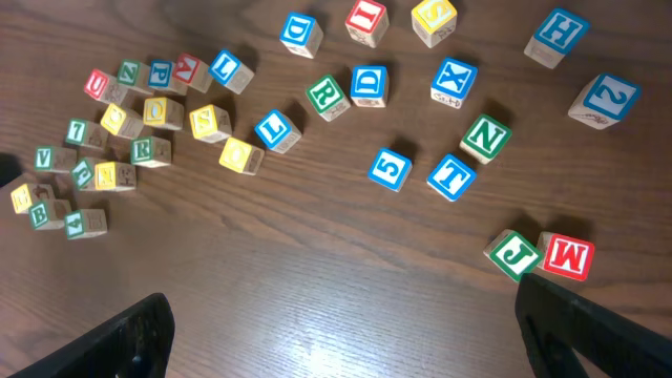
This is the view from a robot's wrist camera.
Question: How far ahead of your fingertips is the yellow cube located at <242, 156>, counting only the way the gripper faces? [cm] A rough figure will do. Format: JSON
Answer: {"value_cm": 25}

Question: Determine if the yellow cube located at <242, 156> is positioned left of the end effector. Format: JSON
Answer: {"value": true}

